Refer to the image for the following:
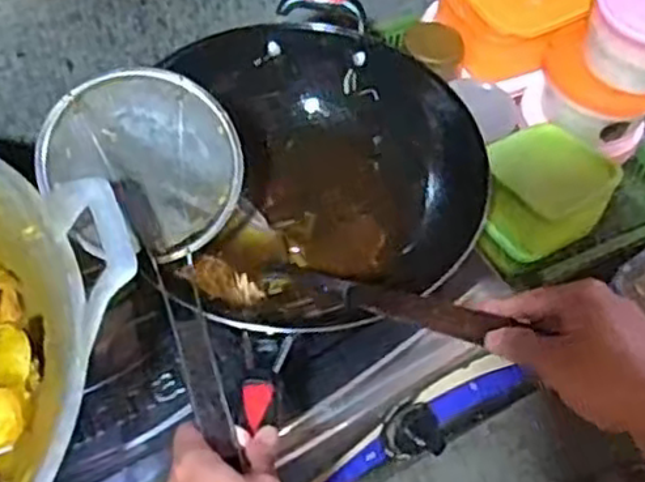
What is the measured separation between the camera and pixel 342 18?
2.637 ft

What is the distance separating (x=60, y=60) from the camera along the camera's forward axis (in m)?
0.814

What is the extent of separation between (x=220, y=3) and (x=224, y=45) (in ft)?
0.363

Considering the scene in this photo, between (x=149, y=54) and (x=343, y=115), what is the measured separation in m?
0.218

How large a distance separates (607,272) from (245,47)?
413 mm

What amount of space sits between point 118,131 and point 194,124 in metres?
0.058

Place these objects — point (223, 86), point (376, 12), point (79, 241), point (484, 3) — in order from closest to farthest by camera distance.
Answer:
point (79, 241)
point (223, 86)
point (484, 3)
point (376, 12)

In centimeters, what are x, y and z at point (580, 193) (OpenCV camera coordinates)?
(24.5, -4.5, 81.6)

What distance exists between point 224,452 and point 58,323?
6.45 inches

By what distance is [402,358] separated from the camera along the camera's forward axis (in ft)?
2.398

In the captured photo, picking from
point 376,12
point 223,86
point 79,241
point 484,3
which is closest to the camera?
point 79,241

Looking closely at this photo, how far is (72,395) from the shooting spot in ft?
1.712

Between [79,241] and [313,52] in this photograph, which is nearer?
[79,241]

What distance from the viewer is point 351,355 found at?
2.341 ft

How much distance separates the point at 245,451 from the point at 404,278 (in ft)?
0.824

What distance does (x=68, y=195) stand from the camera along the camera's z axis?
58.3 cm

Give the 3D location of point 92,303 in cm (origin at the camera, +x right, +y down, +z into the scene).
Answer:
(-14.7, 4.0, 53.6)

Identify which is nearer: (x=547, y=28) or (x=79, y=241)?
(x=79, y=241)

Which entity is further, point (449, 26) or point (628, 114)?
point (449, 26)

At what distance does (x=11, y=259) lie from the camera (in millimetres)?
629

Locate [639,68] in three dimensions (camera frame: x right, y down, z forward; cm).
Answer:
(29.7, -16.2, 80.3)

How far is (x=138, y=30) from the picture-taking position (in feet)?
2.732

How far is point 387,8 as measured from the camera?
1006 millimetres
